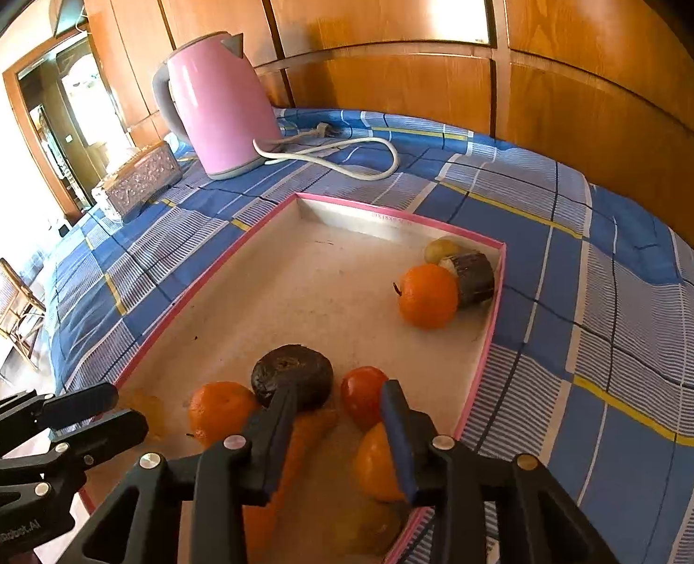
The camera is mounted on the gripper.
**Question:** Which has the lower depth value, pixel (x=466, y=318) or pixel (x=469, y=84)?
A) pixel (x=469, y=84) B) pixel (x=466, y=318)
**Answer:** B)

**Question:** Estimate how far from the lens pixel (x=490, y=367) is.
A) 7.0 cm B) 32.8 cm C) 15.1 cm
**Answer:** C)

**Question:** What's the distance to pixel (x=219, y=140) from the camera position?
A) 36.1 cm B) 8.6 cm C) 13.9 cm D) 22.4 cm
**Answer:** A)

